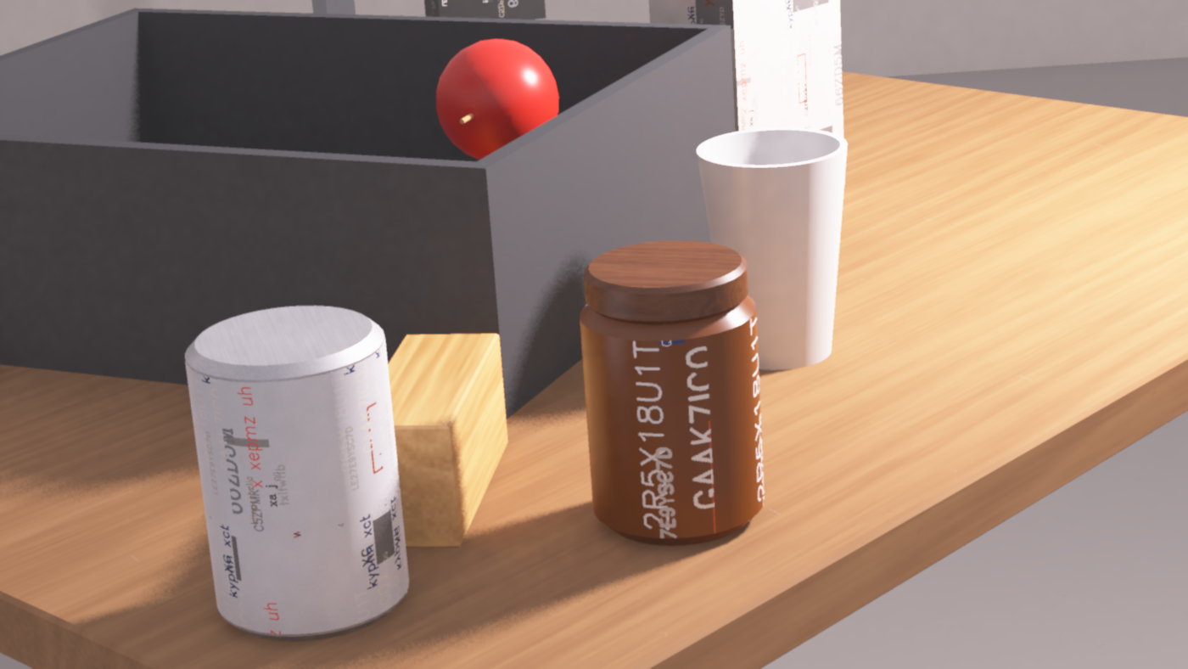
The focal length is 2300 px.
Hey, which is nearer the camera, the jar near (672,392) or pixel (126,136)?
the jar near (672,392)
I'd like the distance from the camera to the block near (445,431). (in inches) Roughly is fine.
36 inches
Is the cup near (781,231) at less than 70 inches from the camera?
yes
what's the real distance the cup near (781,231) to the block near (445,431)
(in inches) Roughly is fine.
9 inches
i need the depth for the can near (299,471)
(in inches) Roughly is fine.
33 inches
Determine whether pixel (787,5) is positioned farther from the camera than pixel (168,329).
yes
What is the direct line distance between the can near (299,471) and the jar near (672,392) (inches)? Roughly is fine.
6 inches
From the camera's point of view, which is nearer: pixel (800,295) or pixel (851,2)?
pixel (800,295)
